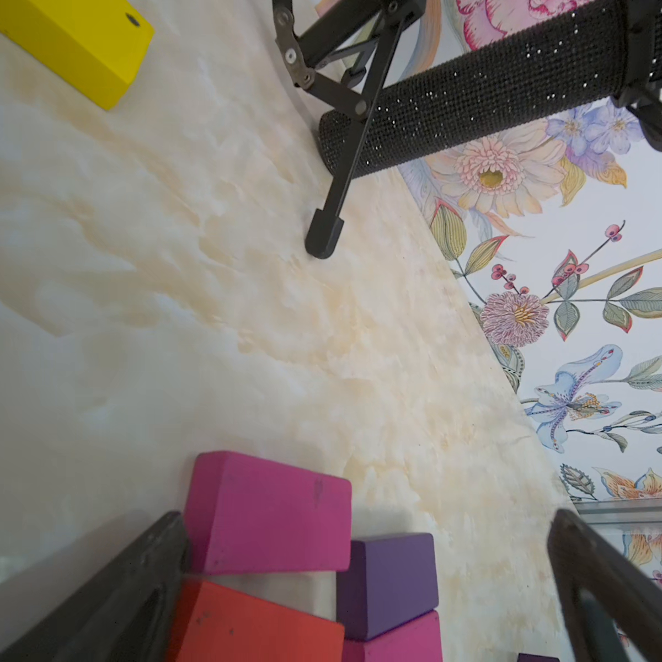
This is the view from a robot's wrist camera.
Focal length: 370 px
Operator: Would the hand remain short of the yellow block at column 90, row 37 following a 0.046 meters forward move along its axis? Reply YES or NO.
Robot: YES
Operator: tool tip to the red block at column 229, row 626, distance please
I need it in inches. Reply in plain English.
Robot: Straight-line range from the fingertips to the red block at column 229, row 626: 1.6 inches.
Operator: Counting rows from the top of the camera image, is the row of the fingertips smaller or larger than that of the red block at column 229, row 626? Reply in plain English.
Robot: The row number is smaller for the fingertips.
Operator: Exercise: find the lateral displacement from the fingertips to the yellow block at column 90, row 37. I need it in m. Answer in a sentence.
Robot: To be in line with the yellow block at column 90, row 37, the fingertips should slide 0.078 meters left.
